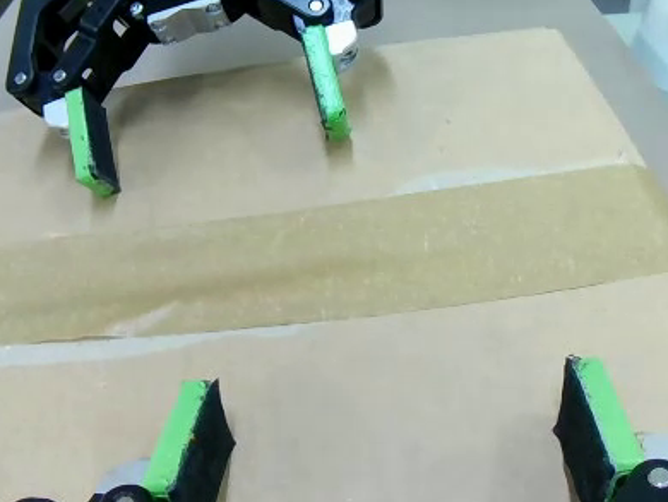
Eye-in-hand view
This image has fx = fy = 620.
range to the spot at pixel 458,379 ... 15.4 cm.
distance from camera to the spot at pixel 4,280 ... 19.5 cm.
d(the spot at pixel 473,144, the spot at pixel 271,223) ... 7.4 cm.
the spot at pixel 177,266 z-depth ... 19.2 cm.
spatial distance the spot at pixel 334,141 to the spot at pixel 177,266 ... 7.6 cm.
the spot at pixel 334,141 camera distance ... 22.8 cm.
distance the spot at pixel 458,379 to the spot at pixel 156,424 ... 7.9 cm.
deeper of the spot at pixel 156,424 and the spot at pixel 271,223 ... The spot at pixel 271,223.
